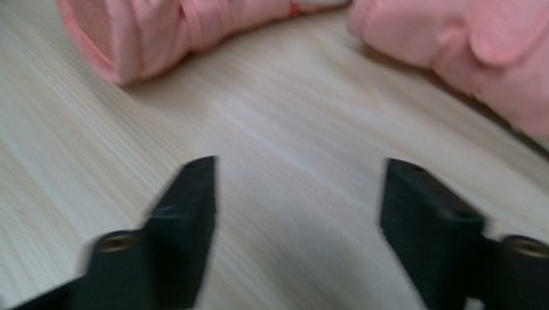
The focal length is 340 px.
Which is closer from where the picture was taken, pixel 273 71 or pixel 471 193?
pixel 471 193

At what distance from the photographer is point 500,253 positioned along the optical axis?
62 millimetres

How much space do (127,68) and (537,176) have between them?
17.9 centimetres

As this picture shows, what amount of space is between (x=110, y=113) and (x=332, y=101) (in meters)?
0.11

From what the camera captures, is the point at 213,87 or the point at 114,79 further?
the point at 213,87

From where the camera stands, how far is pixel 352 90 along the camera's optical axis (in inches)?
6.59

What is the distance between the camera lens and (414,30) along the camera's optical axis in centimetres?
14.4

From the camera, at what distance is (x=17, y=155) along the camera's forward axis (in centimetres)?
15.5

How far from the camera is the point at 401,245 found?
0.274 feet

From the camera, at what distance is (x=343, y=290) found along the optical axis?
4.85 inches

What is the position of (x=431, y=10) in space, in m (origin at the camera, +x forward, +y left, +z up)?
(0.138, -0.064, 0.059)

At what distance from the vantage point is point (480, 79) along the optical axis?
0.14m

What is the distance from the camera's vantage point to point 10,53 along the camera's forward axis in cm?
18.8

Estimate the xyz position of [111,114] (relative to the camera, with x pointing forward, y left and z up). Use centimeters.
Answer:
(16.4, 8.1, 2.0)

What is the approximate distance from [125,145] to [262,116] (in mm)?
66

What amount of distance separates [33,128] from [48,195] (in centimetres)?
4.1

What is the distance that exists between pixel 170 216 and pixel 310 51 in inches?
5.41

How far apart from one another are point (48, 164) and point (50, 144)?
0.44 inches

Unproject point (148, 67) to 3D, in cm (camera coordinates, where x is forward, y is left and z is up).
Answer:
(14.9, 5.6, 4.0)

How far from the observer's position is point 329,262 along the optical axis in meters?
0.13

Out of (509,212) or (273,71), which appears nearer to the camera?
(509,212)
